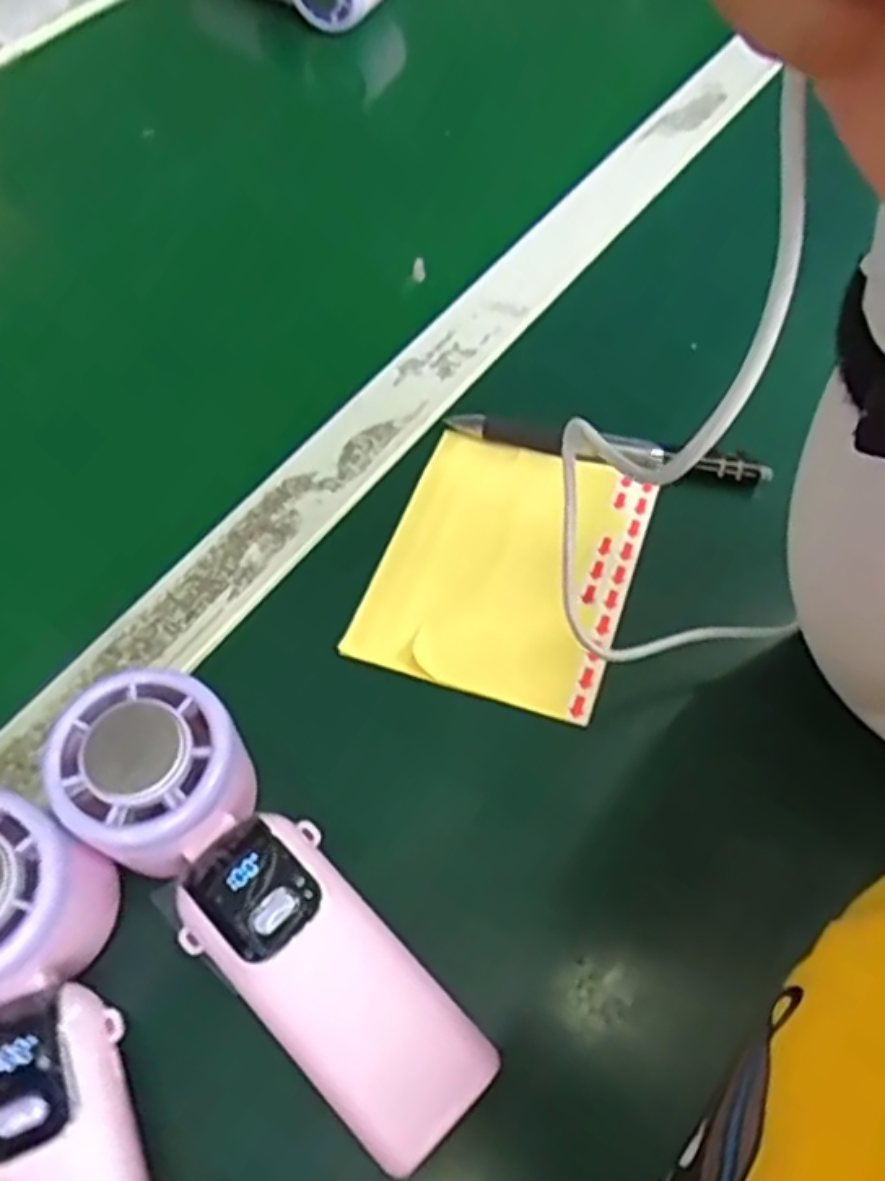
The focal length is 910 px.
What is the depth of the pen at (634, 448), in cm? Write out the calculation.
Edges: (444, 421), (771, 475)
Real size parallel to the image plane ≈ 14.6 cm
Size in the image = √((771 - 444)² + (475 - 421)²) = 331 px
Distance from the camera = focal length × real size / size in the image = 910 × 14.6 / 331 = 40.1 cm
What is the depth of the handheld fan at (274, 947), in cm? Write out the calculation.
Edges: (81, 696), (467, 1112)
Real size parallel to the image plane ≈ 17.7 cm
Size in the image = √((467 - 81)² + (1112 - 696)²) = 567 px
Distance from the camera = focal length × real size / size in the image = 910 × 17.7 / 567 = 28.4 cm
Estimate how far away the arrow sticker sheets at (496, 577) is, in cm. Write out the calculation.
Edges: (391, 536), (625, 606)
Real size parallel to the image plane ≈ 10.0 cm
Size in the image = √((625 - 391)² + (606 - 536)²) = 244 px
Distance from the camera = focal length × real size / size in the image = 910 × 10.0 / 244 = 37.3 cm
